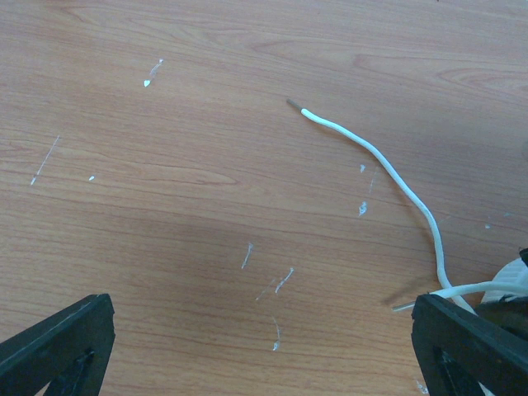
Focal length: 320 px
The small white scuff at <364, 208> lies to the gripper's right.
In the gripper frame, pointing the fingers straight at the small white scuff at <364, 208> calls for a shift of 78 millimetres right and 39 millimetres down.
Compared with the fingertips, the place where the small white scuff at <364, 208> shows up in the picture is higher.
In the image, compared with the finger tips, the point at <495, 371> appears lower.
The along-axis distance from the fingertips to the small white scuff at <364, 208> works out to 151 millimetres.
